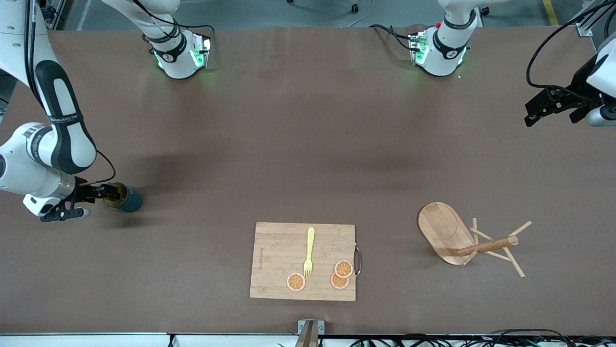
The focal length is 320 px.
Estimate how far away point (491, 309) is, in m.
0.973
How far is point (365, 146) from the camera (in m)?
1.171
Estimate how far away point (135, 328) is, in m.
0.968
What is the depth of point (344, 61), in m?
1.296
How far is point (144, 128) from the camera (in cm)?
121.8
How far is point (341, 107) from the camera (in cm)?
123.6
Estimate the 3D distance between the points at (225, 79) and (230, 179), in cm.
42.7
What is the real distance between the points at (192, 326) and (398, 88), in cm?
111.0
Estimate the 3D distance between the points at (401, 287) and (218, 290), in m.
0.576
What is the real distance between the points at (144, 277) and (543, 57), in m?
1.727
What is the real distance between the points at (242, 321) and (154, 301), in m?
0.286
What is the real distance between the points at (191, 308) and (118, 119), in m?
0.767
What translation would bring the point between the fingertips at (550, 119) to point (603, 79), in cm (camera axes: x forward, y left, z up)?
-20.1, 7.9, 2.2
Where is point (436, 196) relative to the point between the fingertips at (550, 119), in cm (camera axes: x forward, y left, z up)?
45.1, 5.0, -19.0
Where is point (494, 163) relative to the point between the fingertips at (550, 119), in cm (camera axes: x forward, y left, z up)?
49.5, -17.7, -7.4
